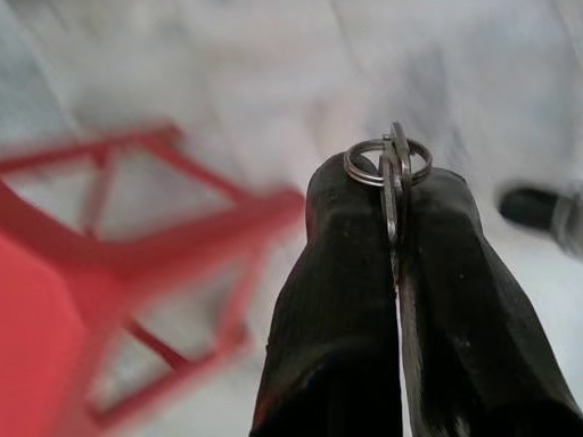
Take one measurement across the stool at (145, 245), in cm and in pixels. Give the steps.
Actual size ≈ 43.8 cm
Opposite edges: (145, 130), (145, 411)
Size in pixels = 411 - 130 = 281 px
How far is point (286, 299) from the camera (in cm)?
6.4
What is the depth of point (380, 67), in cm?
74.2
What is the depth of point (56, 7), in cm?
90.3
